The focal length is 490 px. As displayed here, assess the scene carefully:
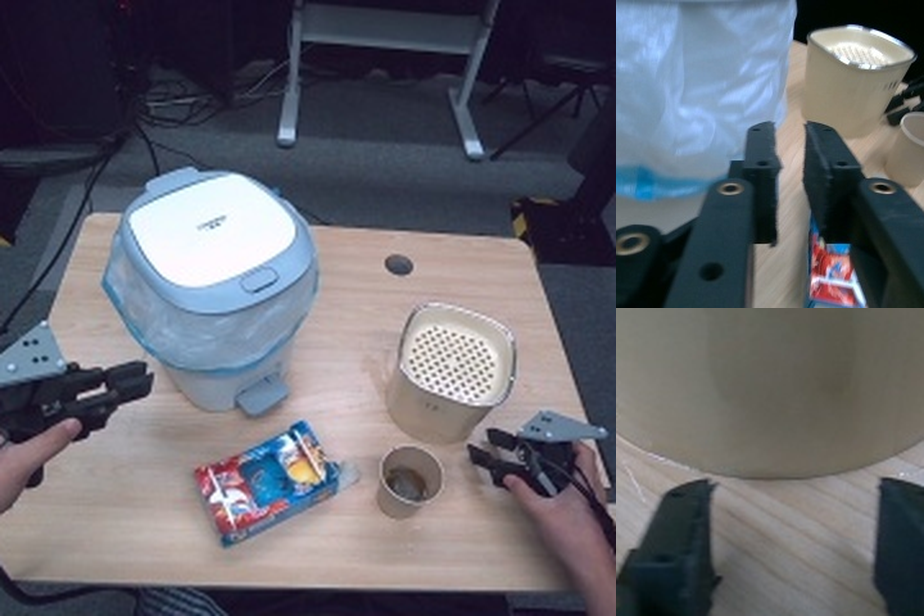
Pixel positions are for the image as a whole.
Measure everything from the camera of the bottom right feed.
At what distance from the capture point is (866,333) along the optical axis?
0.09 meters

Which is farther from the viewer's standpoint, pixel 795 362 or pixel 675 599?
pixel 795 362

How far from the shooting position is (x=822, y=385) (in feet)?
0.32

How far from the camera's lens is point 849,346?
0.09 metres

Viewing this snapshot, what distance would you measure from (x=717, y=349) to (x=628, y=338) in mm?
20

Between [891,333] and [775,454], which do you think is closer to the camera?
[891,333]

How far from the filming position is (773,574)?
0.11 meters

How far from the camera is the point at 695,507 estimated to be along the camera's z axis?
83 mm

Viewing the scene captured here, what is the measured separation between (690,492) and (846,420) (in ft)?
0.13

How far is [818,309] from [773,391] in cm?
2.0

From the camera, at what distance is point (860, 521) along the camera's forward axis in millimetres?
117

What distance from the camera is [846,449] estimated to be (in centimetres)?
11.7

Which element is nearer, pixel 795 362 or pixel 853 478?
pixel 795 362

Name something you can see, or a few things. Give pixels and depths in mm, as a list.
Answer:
- cream wall (784, 340): 88 mm

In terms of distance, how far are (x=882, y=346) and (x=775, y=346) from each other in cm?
2.1

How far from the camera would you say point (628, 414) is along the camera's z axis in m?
0.12

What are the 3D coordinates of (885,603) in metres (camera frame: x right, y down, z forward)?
(0.025, 0.031, 0.104)

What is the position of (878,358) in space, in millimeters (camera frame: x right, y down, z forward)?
(21, -20, 96)
